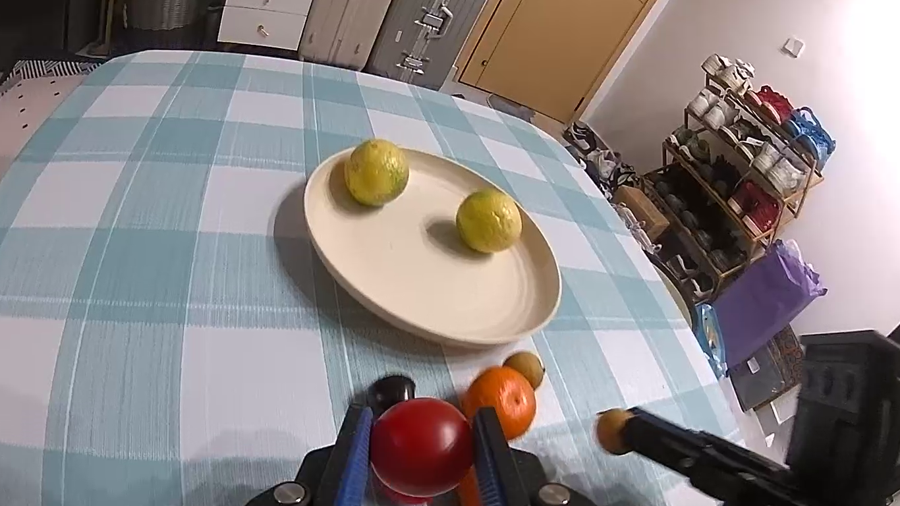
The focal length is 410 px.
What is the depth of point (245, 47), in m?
1.485
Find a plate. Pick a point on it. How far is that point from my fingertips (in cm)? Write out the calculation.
Where the fingertips would meet: at (422, 417), depth ≈ 13.1 cm
Plate: at (401, 256), depth ≈ 31.6 cm
Ahead = object depth - fingertip depth = 31.6 - 13.1 = 18.5 cm
Right of the fingertips ≈ -1.7 cm
Down from the fingertips ≈ -7.8 cm
Total distance = sqrt(ahead^2 + right^2 + down^2) = sqrt(18.5^2 + (-1.7)^2 + (-7.8)^2) = 20.1 cm
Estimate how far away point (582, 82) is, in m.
2.399
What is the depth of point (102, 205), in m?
0.231
